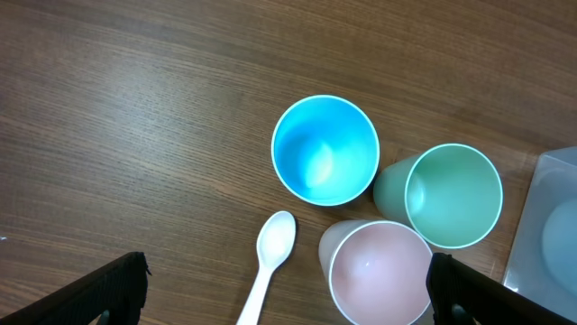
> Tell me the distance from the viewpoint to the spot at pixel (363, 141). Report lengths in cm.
Maybe 22.2 cm.
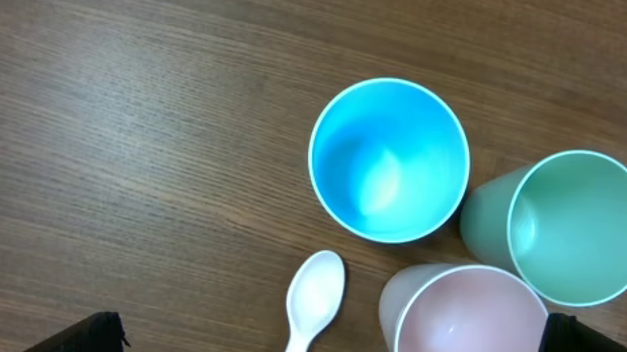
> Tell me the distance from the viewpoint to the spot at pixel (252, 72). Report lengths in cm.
Maybe 28.6 cm.
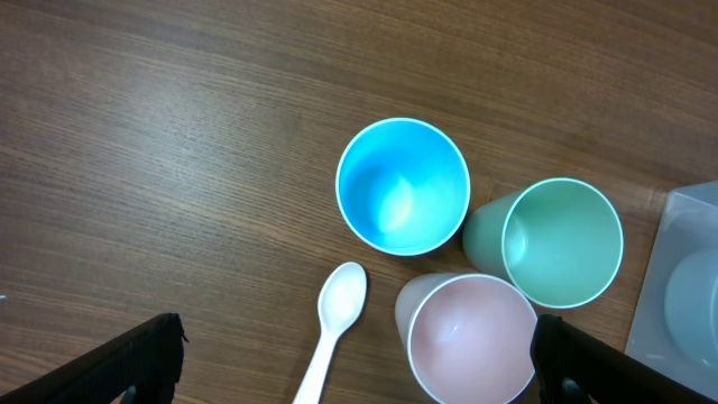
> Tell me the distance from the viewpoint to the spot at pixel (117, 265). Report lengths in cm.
Maybe 26.0 cm.
